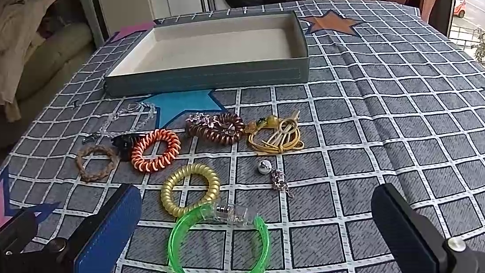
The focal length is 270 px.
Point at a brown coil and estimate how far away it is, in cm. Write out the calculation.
Location: (218, 128)
Opposite edges: (185, 129), (244, 129)
Size in the image = 244 - 185 = 59 px
True size ≈ 5.9 cm
Depth = focal length × true size / size in the image = 270 × 5.9 / 59 = 27.0 cm
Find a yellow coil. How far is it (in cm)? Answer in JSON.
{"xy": [189, 190], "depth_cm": 23.2}
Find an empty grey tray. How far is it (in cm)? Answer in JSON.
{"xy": [209, 74], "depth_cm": 34.6}
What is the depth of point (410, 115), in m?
0.278
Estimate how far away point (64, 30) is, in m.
1.036
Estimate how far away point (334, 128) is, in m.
0.278
